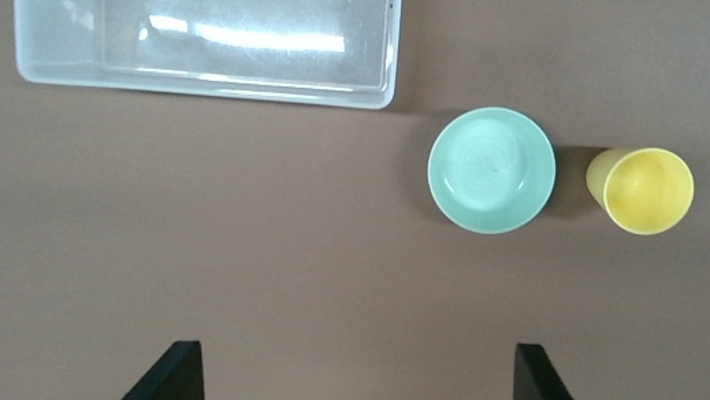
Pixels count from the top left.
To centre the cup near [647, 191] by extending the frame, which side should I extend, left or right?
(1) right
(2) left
1
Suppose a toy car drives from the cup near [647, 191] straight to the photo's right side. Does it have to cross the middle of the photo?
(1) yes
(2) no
2
